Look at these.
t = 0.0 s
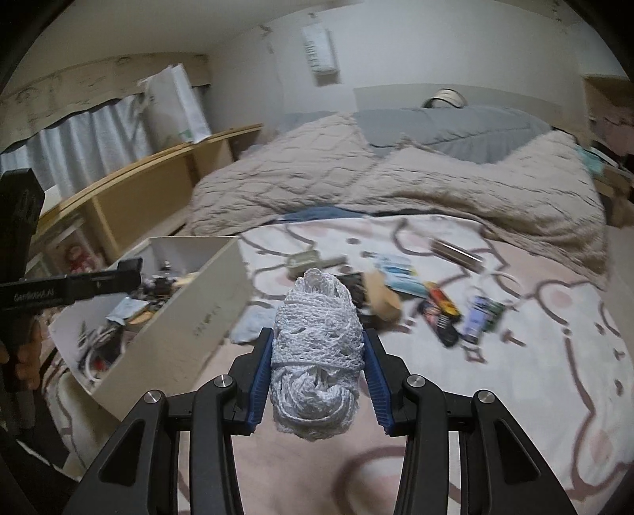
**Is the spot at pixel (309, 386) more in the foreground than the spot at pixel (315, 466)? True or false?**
true

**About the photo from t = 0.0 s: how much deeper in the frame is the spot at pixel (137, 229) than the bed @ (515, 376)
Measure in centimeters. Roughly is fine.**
63 cm

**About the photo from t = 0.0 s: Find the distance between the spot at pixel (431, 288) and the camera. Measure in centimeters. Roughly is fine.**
32 cm

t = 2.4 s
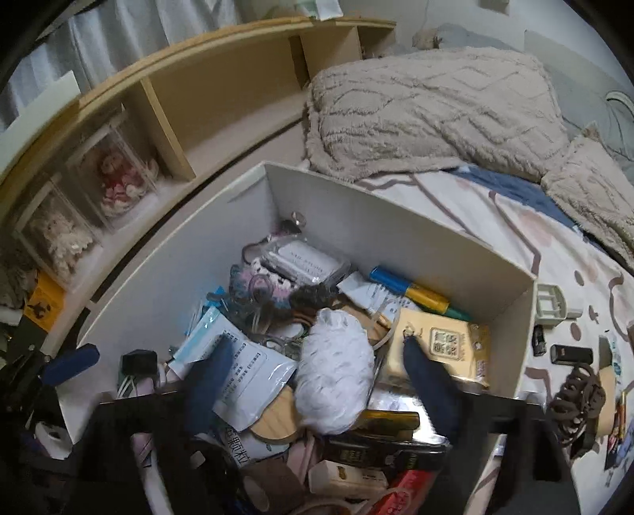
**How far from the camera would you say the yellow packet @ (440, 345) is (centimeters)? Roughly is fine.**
14 cm

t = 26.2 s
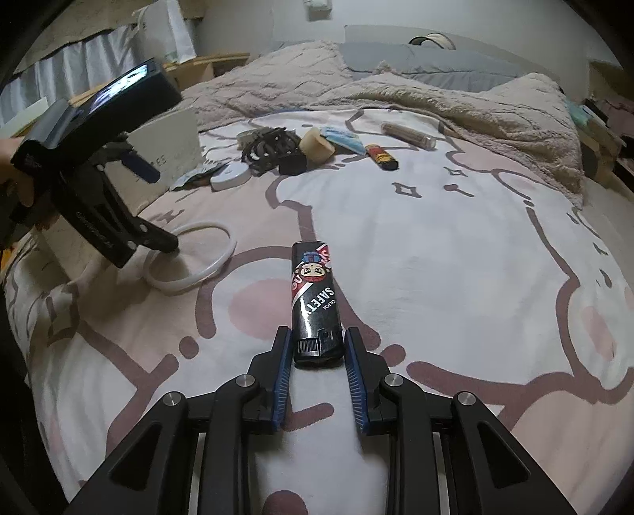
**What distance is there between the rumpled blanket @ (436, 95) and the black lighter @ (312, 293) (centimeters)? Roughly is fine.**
52 cm

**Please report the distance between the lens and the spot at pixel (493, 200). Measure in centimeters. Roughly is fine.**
20 cm

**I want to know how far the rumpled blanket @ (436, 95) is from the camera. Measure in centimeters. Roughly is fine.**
37 cm

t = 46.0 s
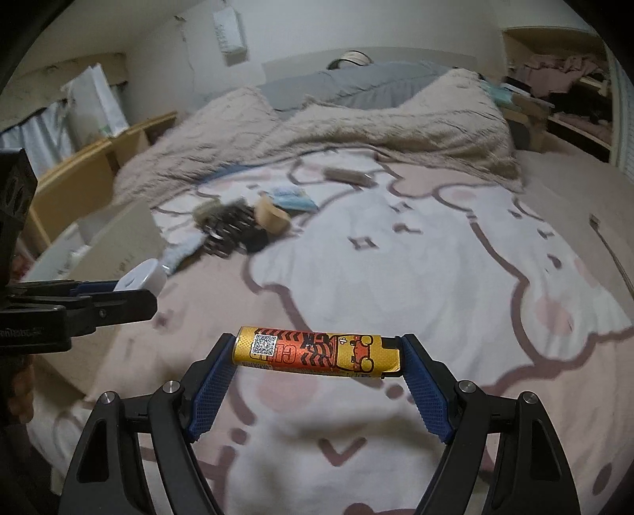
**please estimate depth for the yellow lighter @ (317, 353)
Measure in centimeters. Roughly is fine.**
10 cm

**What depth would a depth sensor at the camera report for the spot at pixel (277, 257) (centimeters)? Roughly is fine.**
28 cm

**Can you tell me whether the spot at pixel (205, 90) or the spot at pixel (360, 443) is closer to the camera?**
the spot at pixel (360, 443)

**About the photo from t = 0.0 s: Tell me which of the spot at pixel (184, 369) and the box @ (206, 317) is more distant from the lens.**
the box @ (206, 317)

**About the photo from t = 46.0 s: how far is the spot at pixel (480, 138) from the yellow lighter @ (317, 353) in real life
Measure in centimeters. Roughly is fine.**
48 cm

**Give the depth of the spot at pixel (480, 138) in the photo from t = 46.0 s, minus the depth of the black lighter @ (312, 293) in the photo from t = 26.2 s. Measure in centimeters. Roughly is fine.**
21 cm

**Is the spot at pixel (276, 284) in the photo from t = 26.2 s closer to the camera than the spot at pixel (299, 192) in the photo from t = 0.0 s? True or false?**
true

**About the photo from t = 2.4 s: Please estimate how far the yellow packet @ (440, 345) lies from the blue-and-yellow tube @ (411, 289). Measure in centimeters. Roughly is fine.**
7 cm

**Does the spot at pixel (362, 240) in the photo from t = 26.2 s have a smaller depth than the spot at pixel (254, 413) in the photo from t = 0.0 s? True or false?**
false

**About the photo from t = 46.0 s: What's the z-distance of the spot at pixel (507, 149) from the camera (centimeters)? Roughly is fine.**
32 cm

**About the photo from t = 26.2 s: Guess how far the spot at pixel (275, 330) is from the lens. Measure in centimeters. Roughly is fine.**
12 cm

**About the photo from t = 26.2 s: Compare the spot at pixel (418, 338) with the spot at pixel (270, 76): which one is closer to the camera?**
the spot at pixel (418, 338)

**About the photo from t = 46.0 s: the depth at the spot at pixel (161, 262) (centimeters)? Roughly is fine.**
32 cm

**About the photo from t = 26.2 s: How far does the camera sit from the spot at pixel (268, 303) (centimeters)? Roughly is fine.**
13 cm

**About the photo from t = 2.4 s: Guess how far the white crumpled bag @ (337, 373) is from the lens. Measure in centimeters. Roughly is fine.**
13 cm

